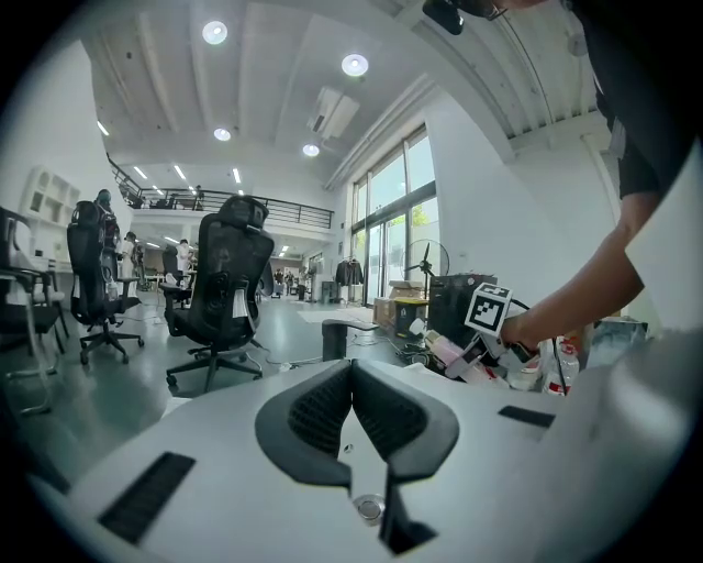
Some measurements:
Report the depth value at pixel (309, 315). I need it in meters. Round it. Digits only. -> 3.8
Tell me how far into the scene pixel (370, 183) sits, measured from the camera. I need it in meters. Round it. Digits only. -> 5.5
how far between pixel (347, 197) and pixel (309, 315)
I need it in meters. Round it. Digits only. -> 4.9
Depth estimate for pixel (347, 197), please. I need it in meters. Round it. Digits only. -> 6.3
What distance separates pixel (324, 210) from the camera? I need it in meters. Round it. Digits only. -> 7.1
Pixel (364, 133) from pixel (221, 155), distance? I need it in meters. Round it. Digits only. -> 5.5
